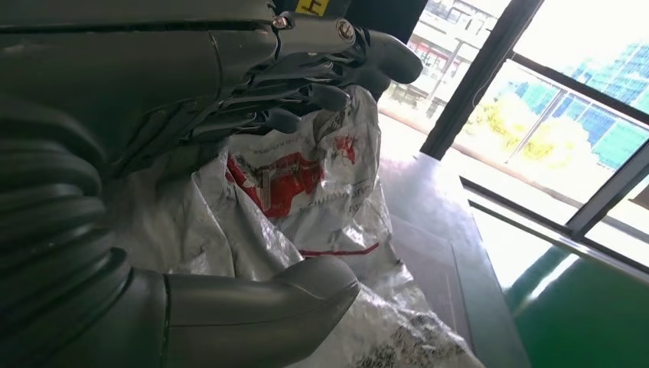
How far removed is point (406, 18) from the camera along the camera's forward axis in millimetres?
224

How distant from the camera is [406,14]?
0.22 meters
